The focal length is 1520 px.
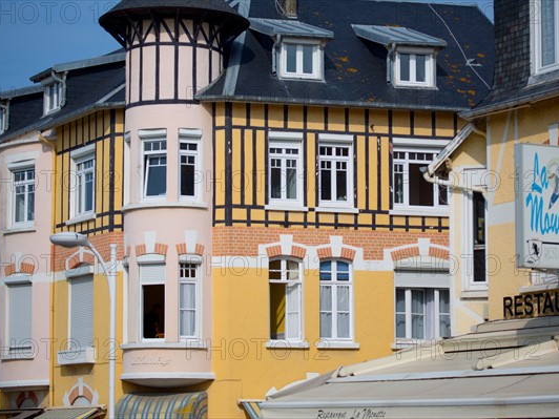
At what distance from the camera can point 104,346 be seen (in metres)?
34.9

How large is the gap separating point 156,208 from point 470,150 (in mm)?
10210

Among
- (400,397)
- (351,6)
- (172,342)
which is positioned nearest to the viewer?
(400,397)

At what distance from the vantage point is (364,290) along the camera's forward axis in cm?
3464

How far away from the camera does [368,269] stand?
34.8 metres

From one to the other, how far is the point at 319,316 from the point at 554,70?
501 inches

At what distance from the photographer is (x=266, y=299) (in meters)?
33.9

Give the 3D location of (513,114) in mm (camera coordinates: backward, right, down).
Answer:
(-23837, 3660, -1481)

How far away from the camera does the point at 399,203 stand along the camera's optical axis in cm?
3558

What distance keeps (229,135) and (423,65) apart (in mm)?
5379

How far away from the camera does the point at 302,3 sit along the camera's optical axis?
127ft

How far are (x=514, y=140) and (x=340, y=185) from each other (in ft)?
38.2

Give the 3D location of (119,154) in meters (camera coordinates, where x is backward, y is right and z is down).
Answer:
(-35.09, -3.69, -1.26)

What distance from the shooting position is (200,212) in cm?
3398

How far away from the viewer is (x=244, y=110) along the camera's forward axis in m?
34.4

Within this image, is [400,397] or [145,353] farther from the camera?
[145,353]

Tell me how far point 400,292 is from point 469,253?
9.43m

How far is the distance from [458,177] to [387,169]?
9.50 meters

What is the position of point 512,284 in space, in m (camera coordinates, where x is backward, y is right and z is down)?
(-23.49, 3.59, 1.15)

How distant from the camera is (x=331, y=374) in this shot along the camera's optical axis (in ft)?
81.3

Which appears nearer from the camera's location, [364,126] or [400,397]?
[400,397]

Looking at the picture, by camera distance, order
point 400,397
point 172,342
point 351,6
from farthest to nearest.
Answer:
point 351,6 → point 172,342 → point 400,397

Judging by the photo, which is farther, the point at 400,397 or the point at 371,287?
the point at 371,287
